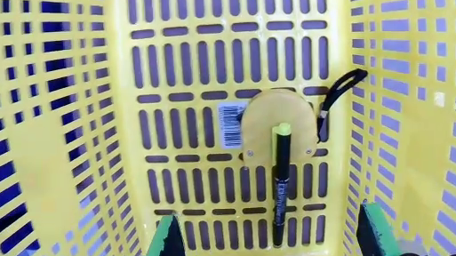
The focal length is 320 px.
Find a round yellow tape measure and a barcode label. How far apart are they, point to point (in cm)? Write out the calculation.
Round yellow tape measure: at (276, 126), depth ≈ 23.3 cm
Barcode label: at (232, 124), depth ≈ 26.3 cm
Gap across the image ≈ 3.3 cm
Depth gap = 26.3 - 23.3 = 3.0 cm
Straight-line distance = √(gap across the image² + depth gap²) = √(3.3² + 3.0²) = 4.5 cm
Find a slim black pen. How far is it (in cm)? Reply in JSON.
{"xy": [280, 188], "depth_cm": 24.7}
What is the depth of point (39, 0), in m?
0.151
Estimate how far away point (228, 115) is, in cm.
26.1
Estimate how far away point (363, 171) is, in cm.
23.6
